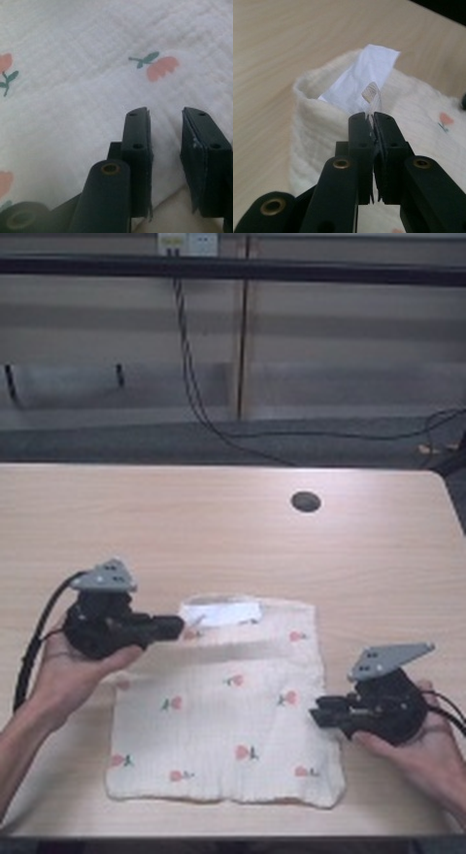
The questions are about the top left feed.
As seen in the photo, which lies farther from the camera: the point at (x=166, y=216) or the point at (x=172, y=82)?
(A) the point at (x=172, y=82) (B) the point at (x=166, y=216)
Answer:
(A)
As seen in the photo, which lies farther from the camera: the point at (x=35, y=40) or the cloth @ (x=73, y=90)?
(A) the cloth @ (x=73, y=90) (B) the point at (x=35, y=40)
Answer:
(B)
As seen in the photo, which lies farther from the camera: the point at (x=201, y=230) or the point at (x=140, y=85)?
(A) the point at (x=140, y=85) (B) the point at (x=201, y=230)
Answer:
(A)
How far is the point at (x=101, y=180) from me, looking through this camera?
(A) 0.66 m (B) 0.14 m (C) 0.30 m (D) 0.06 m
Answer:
(D)
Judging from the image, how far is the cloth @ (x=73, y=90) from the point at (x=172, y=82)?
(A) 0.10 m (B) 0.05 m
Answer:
(B)
